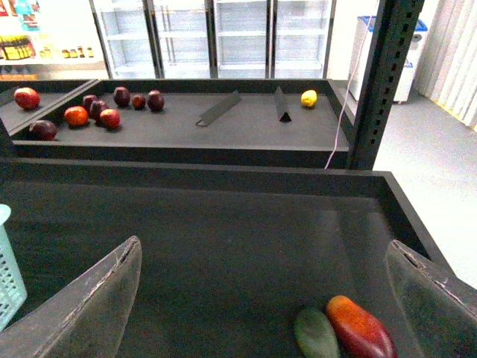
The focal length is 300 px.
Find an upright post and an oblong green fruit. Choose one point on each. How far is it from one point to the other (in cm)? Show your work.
Upright post: at (381, 82), depth ≈ 65.5 cm
Oblong green fruit: at (316, 334), depth ≈ 44.6 cm
Gap across the image ≈ 49.5 cm
Depth gap = 65.5 − 44.6 = 20.9 cm
Total distance = √(gap across the image² + depth gap²) = √(49.5² + 20.9²) = 53.7 cm
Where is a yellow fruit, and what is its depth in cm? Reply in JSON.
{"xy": [308, 97], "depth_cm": 130.7}
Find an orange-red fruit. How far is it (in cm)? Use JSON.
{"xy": [359, 327], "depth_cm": 45.1}
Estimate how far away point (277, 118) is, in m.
1.228
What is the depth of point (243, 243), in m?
0.665
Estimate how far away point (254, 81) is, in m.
1.486
